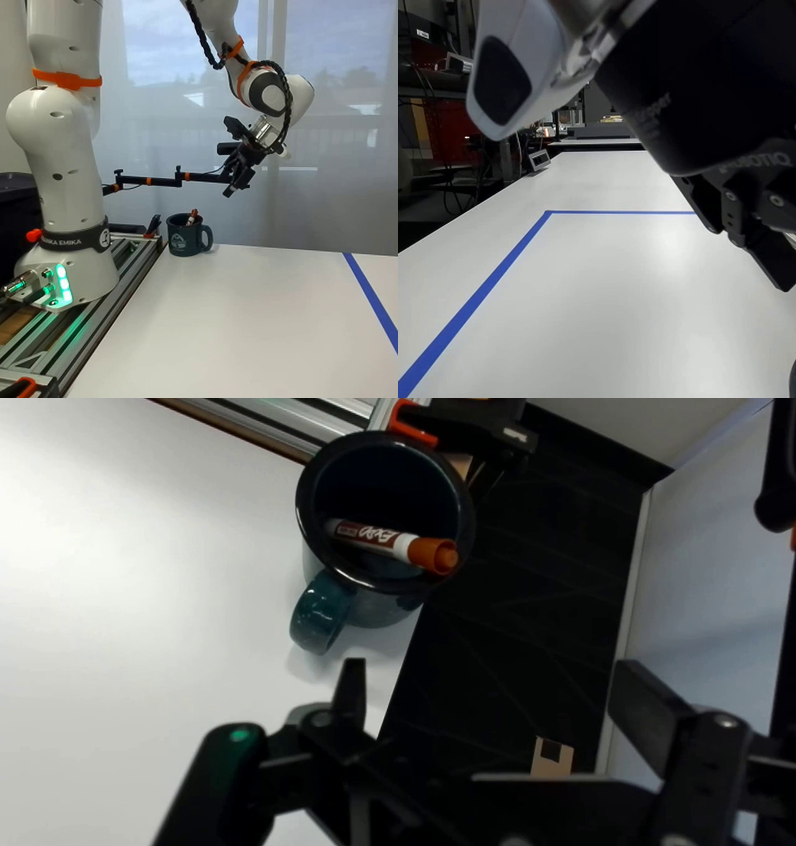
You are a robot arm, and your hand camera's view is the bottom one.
If I drew a straight line from the surface at x=593, y=417 to the smooth plastic barrel at pixel x=366, y=535, how long would it be in metres? Roughly is fine. Leave out the unit.
Answer:
1.33
Distance from camera: which is greater, the surface at x=407, y=643 or the smooth plastic barrel at pixel x=366, y=535?
Answer:
surface at x=407, y=643
Range to the surface at x=327, y=451 in metres? Roughly is fine. Leave out the unit.
Answer:
0.26
